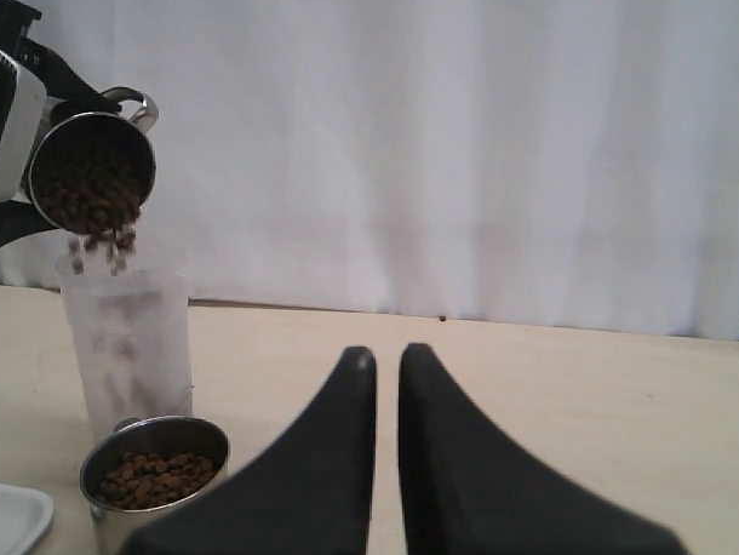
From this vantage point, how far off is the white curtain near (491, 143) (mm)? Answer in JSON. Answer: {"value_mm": 639}
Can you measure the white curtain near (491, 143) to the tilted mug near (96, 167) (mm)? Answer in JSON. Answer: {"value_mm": 429}
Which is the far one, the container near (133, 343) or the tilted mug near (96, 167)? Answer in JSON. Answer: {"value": "container"}
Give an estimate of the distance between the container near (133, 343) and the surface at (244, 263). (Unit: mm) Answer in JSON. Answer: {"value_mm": 342}
